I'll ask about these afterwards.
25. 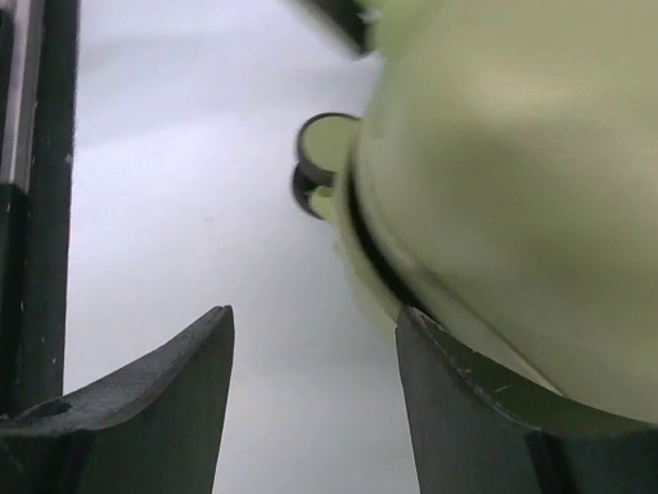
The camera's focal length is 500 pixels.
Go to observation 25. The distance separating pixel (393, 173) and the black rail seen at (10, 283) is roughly 28.4cm.
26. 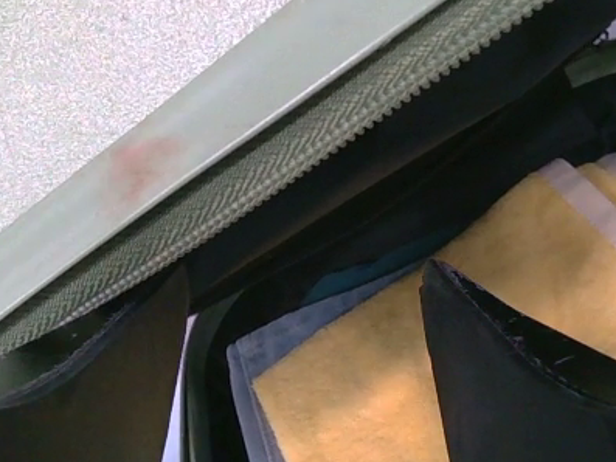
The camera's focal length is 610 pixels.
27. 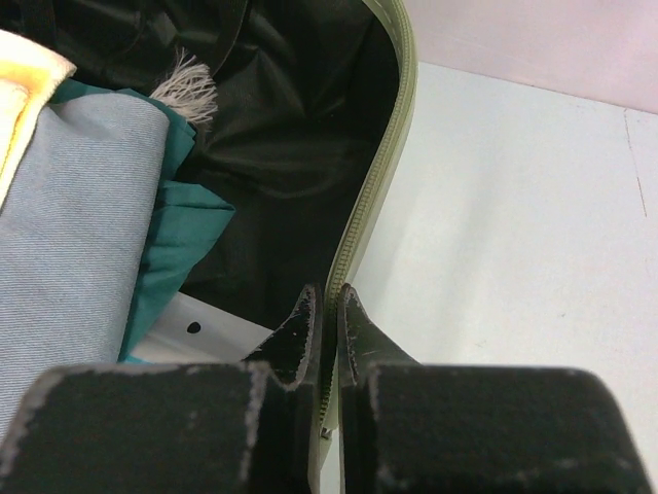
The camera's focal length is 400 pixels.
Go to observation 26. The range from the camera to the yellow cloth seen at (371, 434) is 31.3cm.
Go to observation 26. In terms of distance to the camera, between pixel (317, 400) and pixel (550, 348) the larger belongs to pixel (317, 400).
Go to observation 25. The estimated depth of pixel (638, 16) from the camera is 11.7cm.
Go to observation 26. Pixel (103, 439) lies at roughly 9.3cm from the camera.
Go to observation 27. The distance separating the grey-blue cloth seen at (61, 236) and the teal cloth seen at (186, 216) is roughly 6.1cm.
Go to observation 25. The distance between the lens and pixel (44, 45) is 39.9cm.
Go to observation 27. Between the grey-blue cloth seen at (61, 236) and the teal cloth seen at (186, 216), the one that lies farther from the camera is the teal cloth.
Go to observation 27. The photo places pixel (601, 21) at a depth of 22.3cm.
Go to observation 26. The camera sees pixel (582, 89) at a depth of 45.5cm.
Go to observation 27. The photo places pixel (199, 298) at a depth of 23.5cm.
